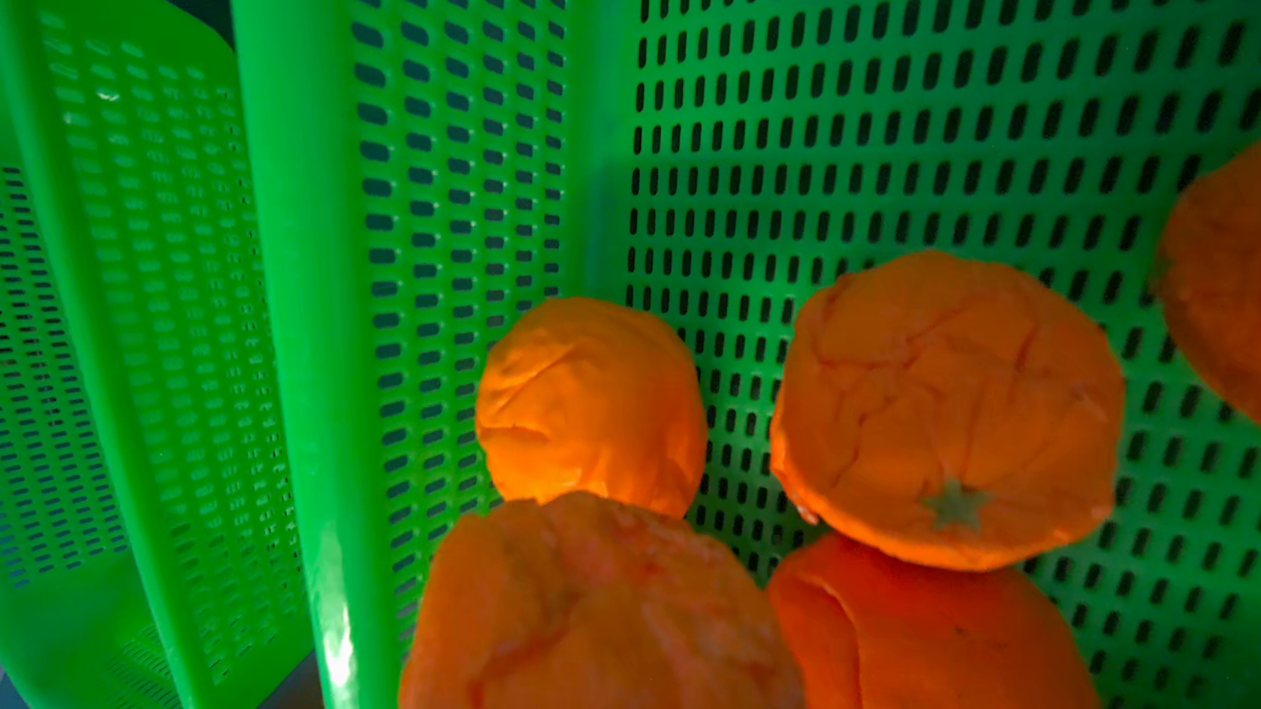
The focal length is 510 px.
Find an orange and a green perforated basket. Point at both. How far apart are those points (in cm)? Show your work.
Orange: pixel (590, 405), depth ≈ 12.9 cm
Green perforated basket: pixel (70, 311), depth ≈ 17.0 cm
Offset in the image plane ≈ 17.8 cm
Depth offset = 17.0 − 12.9 = 4.1 cm
Straight-line distance = √(offset in the image plane² + depth offset²) = √(17.8² + 4.1²) = 18.3 cm
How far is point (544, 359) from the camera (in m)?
0.133
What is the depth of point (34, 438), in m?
0.324
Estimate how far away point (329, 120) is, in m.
0.109
